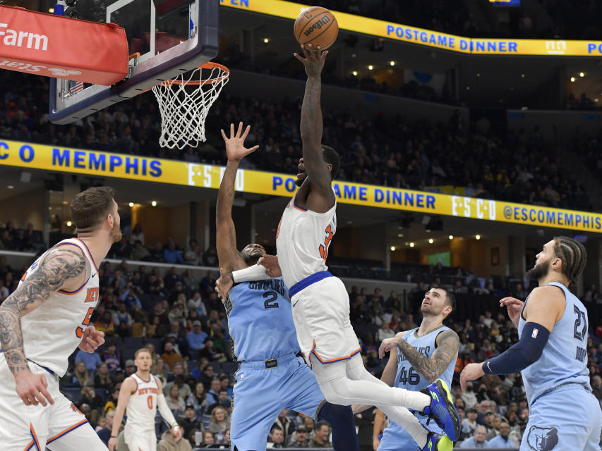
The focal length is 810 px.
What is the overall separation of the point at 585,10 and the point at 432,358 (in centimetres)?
3293

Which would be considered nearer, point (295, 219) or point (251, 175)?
point (295, 219)

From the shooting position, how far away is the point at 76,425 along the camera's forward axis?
4427 mm

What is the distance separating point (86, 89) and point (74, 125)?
48.3 ft

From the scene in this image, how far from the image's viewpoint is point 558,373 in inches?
195

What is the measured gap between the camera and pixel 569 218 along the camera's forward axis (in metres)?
28.4

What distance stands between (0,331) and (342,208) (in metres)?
24.6

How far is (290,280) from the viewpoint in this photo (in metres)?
5.38

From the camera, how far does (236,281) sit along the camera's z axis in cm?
618

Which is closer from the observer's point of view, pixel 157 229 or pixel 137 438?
pixel 137 438

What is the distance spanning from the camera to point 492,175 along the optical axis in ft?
100

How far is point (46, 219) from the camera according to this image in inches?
961

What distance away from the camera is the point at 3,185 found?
24.8 m

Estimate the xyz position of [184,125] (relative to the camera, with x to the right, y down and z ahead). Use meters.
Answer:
(-1.34, -1.15, 9.28)

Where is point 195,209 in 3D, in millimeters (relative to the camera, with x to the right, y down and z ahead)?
(-3601, -544, 27695)

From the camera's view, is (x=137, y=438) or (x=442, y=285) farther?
(x=442, y=285)

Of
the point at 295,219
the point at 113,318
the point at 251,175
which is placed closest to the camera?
the point at 295,219

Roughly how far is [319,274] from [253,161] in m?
19.8

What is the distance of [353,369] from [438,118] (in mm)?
29805

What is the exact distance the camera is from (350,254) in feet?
106

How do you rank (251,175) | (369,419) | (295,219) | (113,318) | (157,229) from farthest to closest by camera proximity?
1. (157,229)
2. (251,175)
3. (113,318)
4. (369,419)
5. (295,219)

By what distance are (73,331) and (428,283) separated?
77.2ft

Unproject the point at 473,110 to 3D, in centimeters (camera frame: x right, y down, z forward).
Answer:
(754, -503, 3530)
